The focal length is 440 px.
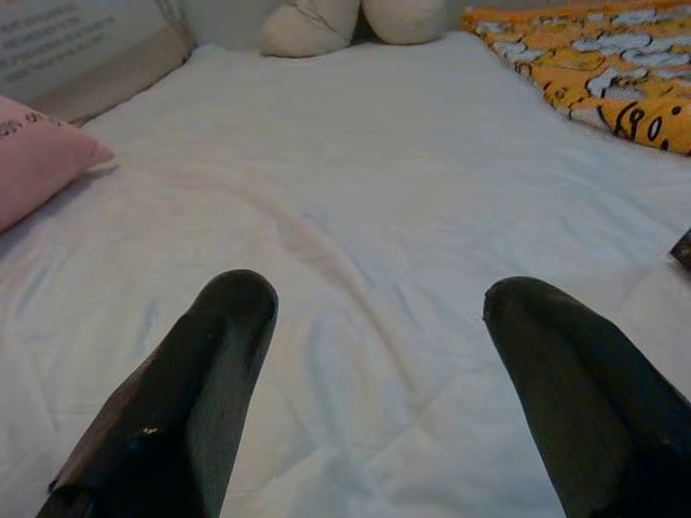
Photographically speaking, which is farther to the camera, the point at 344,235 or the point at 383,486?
the point at 344,235

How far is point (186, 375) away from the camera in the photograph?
64 mm

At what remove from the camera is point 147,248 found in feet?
1.427

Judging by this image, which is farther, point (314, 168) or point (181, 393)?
point (314, 168)

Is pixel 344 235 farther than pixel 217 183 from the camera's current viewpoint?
No

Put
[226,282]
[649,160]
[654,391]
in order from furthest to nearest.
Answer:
1. [649,160]
2. [226,282]
3. [654,391]

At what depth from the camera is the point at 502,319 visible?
0.099 m

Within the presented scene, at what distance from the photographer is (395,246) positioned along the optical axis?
413 mm

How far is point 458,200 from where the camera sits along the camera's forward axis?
0.470 meters

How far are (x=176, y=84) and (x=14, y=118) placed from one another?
1.716 ft

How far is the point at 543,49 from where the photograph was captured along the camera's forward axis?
0.890 m

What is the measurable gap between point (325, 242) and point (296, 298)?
8.2cm

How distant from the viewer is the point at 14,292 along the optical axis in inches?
15.25

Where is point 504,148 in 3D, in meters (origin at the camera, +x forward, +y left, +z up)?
(0.561, -0.198, 0.143)

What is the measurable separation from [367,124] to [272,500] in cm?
55.0

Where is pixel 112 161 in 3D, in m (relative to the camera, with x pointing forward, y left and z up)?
(0.623, 0.338, 0.141)

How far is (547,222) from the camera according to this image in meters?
0.422

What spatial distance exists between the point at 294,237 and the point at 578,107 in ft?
1.481

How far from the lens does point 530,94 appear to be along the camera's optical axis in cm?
70.8

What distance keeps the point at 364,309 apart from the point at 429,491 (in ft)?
0.457

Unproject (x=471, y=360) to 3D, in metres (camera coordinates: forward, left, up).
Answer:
(0.305, -0.084, -0.070)

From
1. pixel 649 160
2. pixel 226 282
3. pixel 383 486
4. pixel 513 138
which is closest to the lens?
pixel 226 282

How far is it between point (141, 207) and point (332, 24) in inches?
30.06
